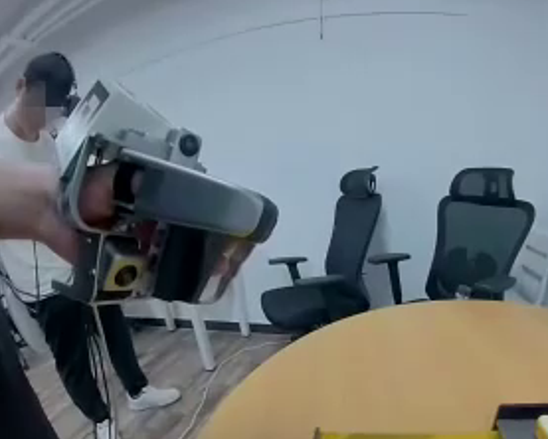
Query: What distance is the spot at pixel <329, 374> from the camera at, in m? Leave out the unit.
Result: 0.41
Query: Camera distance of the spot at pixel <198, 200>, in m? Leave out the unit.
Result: 0.17
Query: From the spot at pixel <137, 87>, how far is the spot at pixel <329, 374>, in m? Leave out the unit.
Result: 2.74
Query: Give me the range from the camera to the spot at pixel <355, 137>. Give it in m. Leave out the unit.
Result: 1.87
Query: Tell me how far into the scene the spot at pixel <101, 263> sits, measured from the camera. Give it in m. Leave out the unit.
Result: 0.21
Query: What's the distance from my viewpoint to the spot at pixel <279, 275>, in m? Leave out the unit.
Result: 2.15
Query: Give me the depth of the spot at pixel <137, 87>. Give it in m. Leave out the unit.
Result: 2.51
